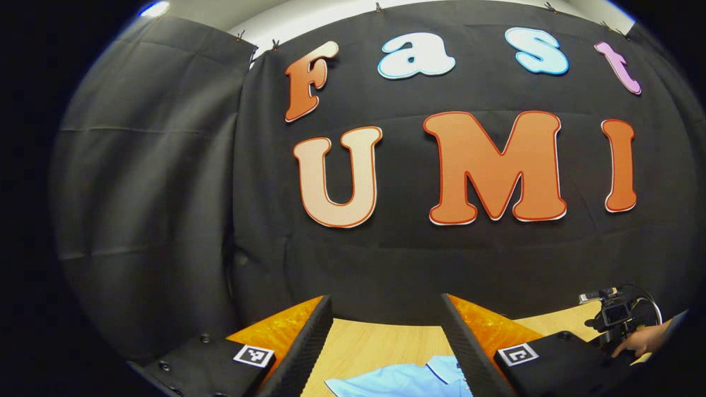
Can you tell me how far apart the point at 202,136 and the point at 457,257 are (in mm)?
971

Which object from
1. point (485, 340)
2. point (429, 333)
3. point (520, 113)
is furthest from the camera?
point (429, 333)

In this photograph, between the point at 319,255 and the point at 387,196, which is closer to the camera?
the point at 387,196

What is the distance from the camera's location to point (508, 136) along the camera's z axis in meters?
0.452

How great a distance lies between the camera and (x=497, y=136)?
46.5 cm

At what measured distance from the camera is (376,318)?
634mm

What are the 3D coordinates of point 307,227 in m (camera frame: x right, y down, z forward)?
(-0.160, 0.111, 0.763)

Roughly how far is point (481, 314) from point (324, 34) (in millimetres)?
1184

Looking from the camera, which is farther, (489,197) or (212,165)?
(212,165)

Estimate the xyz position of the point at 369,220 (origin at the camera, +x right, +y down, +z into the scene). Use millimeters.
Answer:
(45, 72, 637)

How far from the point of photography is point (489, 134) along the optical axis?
474mm

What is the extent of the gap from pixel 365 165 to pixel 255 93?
2.270 feet

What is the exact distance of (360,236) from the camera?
0.653 meters

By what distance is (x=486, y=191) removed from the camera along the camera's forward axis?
1.573ft

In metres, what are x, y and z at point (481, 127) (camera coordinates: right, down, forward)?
(0.323, -0.212, 0.480)

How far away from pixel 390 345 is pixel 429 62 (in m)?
0.961

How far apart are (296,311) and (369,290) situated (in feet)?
1.871

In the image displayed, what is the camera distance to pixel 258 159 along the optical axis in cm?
82.3

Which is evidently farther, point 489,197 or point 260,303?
point 260,303

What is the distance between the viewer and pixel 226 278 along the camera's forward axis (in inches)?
26.38

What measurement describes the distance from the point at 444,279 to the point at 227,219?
0.749 meters

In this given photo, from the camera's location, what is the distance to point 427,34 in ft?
1.853

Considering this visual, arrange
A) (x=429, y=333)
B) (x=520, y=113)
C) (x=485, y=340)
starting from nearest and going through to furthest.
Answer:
(x=485, y=340) → (x=520, y=113) → (x=429, y=333)
